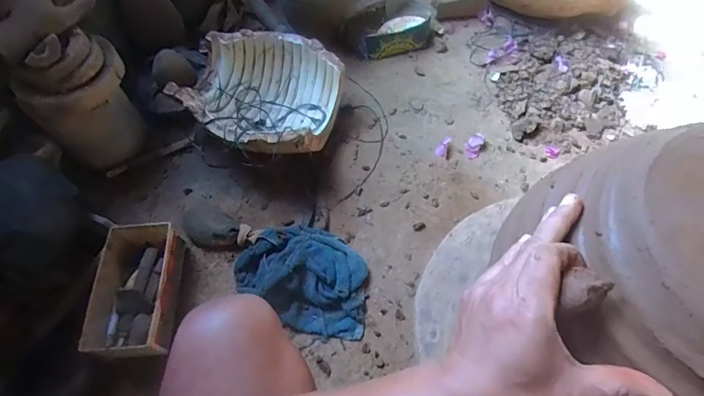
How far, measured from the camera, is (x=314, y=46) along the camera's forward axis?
96.8cm

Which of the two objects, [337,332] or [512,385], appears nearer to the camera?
[512,385]

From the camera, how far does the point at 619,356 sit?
0.917 ft

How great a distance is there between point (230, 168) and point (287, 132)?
234 millimetres

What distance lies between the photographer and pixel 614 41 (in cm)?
113.1

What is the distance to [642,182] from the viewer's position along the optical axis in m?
0.284

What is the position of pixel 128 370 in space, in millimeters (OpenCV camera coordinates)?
(-372, 288, 697)

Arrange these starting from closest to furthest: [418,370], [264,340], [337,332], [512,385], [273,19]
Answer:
[512,385] < [418,370] < [264,340] < [337,332] < [273,19]

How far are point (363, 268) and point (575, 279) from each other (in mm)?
595

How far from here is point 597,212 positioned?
29.9 centimetres

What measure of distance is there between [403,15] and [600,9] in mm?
518

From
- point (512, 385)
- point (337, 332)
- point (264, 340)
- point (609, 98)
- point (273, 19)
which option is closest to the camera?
point (512, 385)

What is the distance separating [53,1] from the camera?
805 millimetres

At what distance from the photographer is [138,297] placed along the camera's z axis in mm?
819

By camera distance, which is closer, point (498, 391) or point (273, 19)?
point (498, 391)

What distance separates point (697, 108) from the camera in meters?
1.024

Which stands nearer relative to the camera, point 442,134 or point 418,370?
point 418,370

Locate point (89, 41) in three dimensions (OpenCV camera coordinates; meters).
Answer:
(-0.510, -0.304, 0.813)

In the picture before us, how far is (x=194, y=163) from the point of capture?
1000 millimetres

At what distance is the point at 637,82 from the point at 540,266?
1071mm

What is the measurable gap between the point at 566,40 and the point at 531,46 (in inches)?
4.31

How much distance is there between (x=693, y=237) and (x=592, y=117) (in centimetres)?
89.6

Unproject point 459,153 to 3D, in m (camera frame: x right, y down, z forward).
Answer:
(0.259, -0.106, 1.004)
